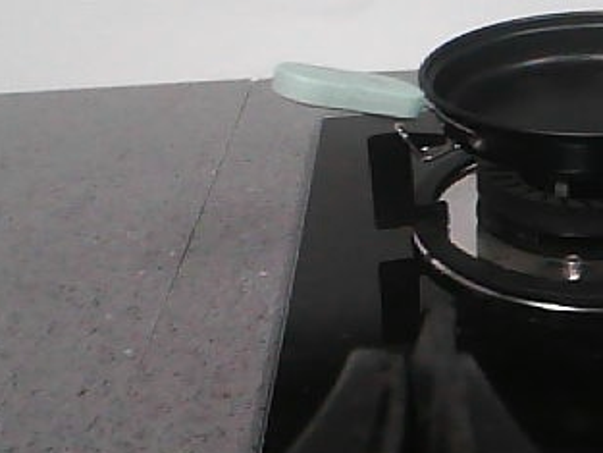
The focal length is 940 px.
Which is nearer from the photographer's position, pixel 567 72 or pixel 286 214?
pixel 567 72

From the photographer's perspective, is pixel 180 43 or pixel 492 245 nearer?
pixel 492 245

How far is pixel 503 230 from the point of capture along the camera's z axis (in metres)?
0.45

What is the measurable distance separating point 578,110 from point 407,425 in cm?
39.4

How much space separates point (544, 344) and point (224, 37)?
0.42 metres

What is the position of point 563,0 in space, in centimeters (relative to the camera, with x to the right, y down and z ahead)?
(19.7, -17.0, 69.3)

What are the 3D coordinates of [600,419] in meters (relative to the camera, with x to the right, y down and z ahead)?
(0.111, 0.072, 0.343)

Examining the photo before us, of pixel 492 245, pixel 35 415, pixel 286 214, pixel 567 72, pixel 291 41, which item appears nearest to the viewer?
pixel 35 415

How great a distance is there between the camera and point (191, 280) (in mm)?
481

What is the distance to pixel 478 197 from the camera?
46.8cm

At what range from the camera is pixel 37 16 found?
73.3 cm

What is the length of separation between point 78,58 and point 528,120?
403 mm

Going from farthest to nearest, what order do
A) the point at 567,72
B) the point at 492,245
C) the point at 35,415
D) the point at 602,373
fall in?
the point at 567,72 → the point at 492,245 → the point at 35,415 → the point at 602,373

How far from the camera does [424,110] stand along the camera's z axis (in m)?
0.43

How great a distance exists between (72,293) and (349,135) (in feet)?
0.72

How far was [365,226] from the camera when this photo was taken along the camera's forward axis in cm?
50.4

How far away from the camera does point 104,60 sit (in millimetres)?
746

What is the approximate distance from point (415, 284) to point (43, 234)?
219 millimetres

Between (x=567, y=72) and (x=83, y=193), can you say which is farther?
(x=83, y=193)

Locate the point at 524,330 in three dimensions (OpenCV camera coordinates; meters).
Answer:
(0.096, 0.045, 0.399)

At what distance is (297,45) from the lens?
0.73 meters

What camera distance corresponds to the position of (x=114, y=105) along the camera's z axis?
2.371 ft
